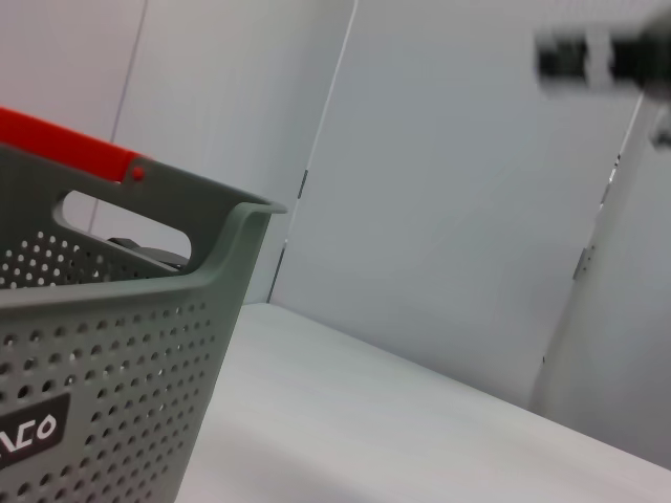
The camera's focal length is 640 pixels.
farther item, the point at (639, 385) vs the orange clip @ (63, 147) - the point at (639, 385)
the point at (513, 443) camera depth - 68.5 cm
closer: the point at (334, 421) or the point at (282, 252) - the point at (334, 421)
